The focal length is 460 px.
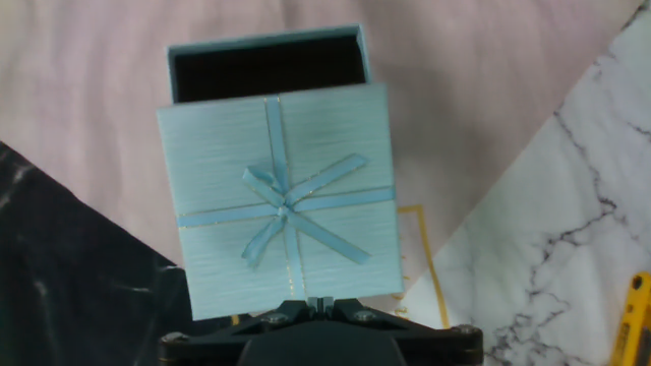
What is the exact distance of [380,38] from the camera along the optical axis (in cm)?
41.3

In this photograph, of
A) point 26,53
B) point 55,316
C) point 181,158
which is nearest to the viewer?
point 181,158

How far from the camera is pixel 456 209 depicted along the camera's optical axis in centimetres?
39.7

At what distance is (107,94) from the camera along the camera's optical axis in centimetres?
39.7

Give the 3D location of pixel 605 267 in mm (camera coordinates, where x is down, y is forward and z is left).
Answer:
(76, 395, -237)

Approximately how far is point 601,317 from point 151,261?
1.250ft

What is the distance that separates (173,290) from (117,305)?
0.046m

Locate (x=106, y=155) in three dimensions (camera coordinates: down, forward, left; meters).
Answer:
(-0.020, 0.391, 0.188)

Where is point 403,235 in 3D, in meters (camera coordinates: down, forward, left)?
(0.048, 0.393, -0.064)

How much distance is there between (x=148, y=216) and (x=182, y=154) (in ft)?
0.366

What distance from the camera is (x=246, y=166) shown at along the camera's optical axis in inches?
12.06

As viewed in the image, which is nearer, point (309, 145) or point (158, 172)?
point (309, 145)

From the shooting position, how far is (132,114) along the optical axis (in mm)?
396

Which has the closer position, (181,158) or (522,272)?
(181,158)

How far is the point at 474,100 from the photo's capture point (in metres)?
0.410

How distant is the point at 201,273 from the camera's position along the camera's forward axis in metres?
0.318

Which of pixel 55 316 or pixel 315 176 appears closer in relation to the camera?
pixel 315 176

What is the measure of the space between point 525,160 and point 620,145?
3.43 inches

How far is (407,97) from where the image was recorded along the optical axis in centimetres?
40.8

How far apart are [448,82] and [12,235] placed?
0.391 metres

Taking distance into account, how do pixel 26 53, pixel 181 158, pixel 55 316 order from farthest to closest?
pixel 26 53
pixel 55 316
pixel 181 158

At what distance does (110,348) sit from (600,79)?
47.9 cm

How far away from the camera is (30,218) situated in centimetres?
38.2
